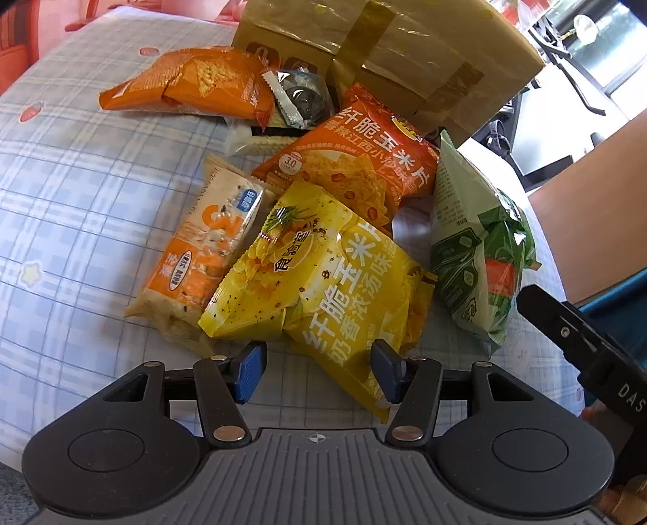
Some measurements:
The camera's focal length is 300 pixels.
**Question:** Quick one: depth of the taped cardboard box at (404, 53)? Answer in a sentence.
**Answer:** The estimated depth of the taped cardboard box at (404, 53) from the camera is 22.4 cm.

**Question:** Quick one: depth of the orange-and-cream cracker pack at (210, 250)? Answer in a sentence.
**Answer:** The estimated depth of the orange-and-cream cracker pack at (210, 250) from the camera is 15.7 cm.

**Question:** Quick one: depth of the small dark cookie pack at (299, 97)? Answer in a sentence.
**Answer:** The estimated depth of the small dark cookie pack at (299, 97) from the camera is 22.0 cm.

**Question:** Quick one: depth of the checked tablecloth at (81, 194)? Answer in a sentence.
**Answer:** The estimated depth of the checked tablecloth at (81, 194) from the camera is 15.6 cm.

**Question:** Quick one: depth of the yellow corn-chip pack at (324, 275)? Answer in a sentence.
**Answer:** The estimated depth of the yellow corn-chip pack at (324, 275) from the camera is 14.8 cm.

**Question:** Quick one: depth of the orange corn-chip pack at (356, 166)? Answer in a sentence.
**Answer:** The estimated depth of the orange corn-chip pack at (356, 166) from the camera is 19.4 cm.

